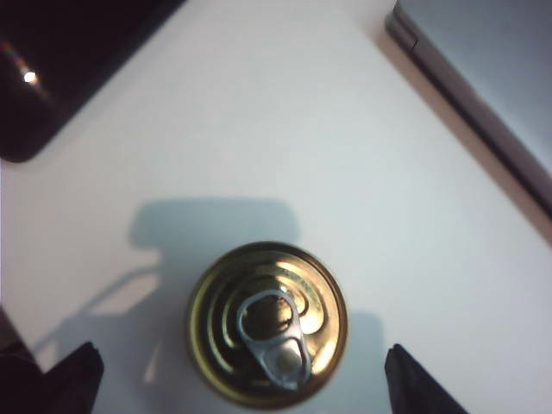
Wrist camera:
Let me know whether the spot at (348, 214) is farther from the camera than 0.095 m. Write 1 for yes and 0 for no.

1

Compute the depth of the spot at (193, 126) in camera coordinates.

The camera sees the spot at (193, 126) at a depth of 0.221 m.

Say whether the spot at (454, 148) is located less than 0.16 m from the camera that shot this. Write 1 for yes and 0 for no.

0

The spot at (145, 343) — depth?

The spot at (145, 343) lies at roughly 0.193 m from the camera.

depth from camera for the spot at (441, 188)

Looking through the camera, the spot at (441, 188) is about 0.222 m away.

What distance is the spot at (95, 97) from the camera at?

From the lens, the spot at (95, 97) is about 0.221 m away.

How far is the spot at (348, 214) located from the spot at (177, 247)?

The direct distance between the spot at (348, 214) and the spot at (177, 247) works out to 0.094 m.

